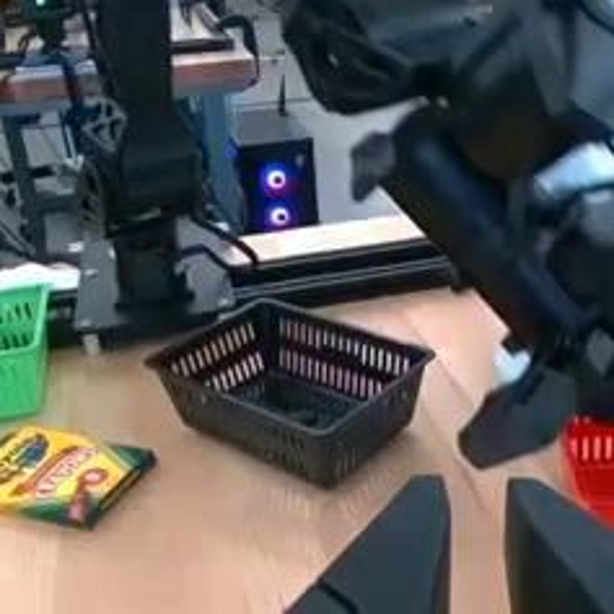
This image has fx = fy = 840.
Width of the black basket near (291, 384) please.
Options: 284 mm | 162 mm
162 mm
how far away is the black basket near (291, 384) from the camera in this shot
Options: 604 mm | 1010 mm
604 mm
